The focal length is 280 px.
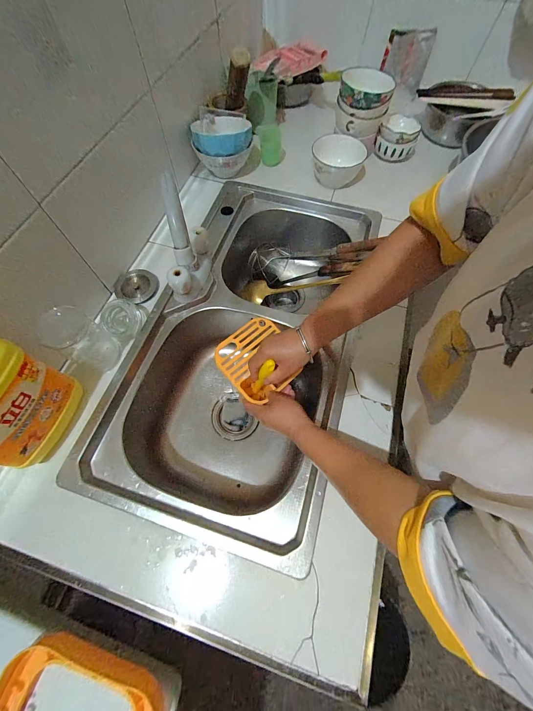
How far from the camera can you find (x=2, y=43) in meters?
0.460

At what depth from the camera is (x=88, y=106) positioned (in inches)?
22.46

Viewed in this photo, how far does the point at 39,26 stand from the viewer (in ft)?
1.421

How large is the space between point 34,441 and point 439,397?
52.4 cm

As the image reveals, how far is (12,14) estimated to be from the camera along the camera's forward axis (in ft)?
1.381

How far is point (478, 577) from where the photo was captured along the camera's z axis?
0.199 metres

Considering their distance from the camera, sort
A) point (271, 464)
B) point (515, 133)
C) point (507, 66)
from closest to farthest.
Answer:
1. point (515, 133)
2. point (271, 464)
3. point (507, 66)

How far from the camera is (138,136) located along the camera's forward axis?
0.603 m

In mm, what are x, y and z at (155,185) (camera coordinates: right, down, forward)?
(-277, -425, 700)

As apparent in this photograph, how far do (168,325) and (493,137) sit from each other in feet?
1.704

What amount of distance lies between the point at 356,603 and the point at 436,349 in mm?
389

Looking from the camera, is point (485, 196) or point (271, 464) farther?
point (271, 464)

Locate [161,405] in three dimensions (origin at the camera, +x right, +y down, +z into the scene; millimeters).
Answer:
(-244, 116, 651)

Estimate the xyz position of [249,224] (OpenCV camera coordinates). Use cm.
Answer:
(-4.3, -33.3, 71.0)

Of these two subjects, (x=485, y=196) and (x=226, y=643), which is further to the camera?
(x=226, y=643)

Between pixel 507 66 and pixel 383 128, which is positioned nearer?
pixel 383 128

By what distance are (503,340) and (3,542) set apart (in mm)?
643

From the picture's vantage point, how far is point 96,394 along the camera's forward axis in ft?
1.636

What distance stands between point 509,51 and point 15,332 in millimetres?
1408

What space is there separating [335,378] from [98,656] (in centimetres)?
51.1

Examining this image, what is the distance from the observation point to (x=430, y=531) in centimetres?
24.4

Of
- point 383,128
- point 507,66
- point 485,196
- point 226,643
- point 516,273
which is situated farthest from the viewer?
point 507,66

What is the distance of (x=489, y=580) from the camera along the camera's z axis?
19.3 cm
